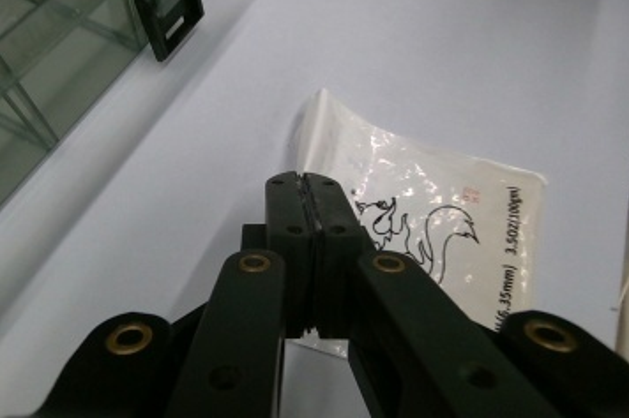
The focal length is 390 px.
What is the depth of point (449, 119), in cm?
14.7
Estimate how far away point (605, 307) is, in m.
0.123
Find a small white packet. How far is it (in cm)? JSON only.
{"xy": [446, 203], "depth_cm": 12.8}
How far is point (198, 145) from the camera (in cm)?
12.9
